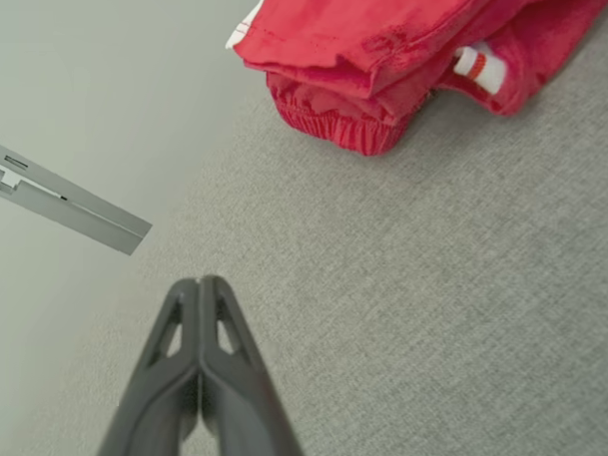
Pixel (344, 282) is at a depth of 0.224 meters.
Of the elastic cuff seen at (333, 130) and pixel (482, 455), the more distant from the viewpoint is the elastic cuff seen at (333, 130).
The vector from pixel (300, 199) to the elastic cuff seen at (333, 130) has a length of 0.045 meters.
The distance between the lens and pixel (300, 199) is 0.275 meters.
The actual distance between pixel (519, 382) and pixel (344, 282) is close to 0.080 meters.
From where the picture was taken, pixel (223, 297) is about 0.096 meters away.
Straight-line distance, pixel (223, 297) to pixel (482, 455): 0.106 meters.
